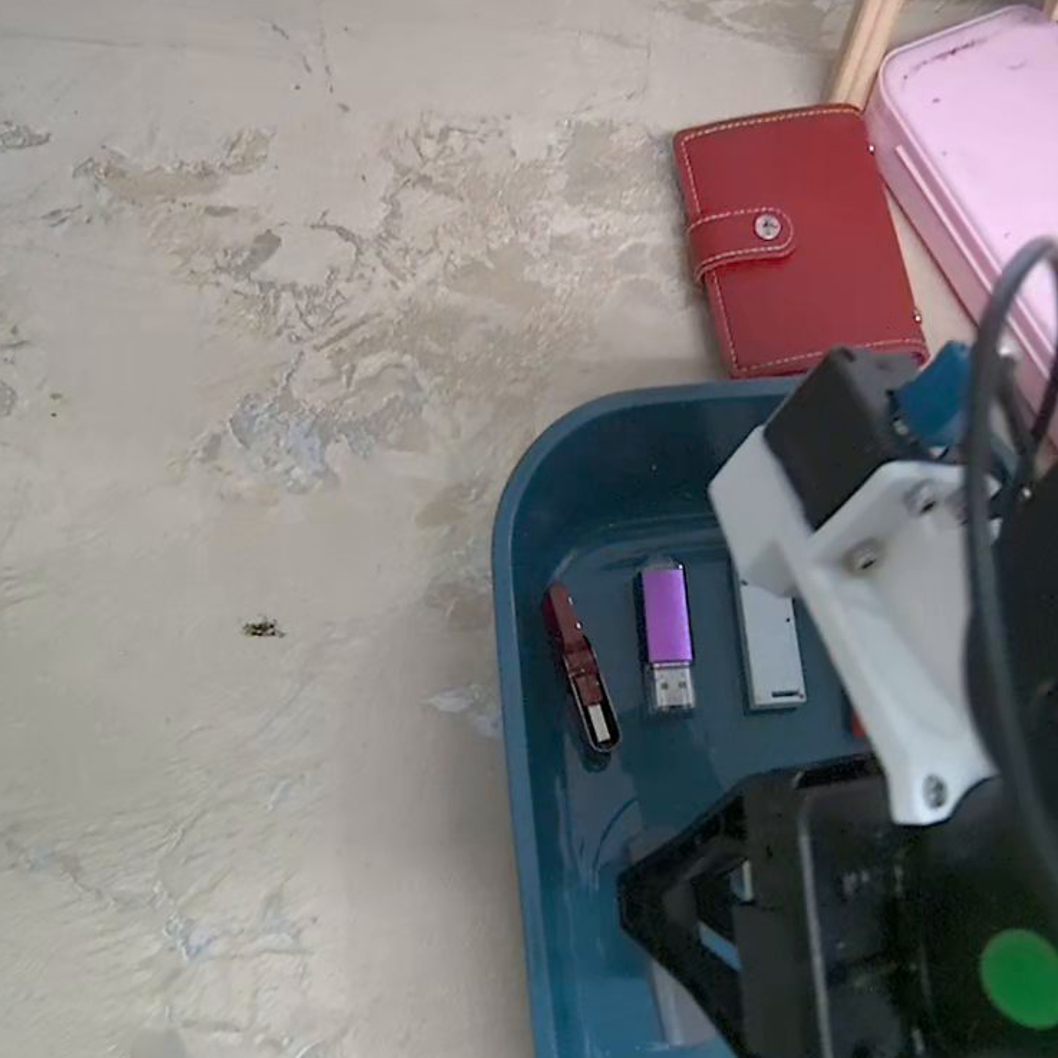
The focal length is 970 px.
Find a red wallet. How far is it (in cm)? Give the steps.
Pixel: (794, 244)
Edge pixels: (696, 271), (891, 222)
Size in pixels = sqrt((891 - 696)^2 + (271 - 222)^2) = 201 px
True size: about 7.7 cm
Depth = focal length * true size / size in pixels = 970 * 7.7 / 201 = 37.2 cm
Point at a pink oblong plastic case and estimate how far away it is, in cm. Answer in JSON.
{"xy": [1014, 154], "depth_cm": 36.1}
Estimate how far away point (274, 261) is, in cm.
35.8
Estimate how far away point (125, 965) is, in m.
0.290
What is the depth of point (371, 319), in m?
0.355
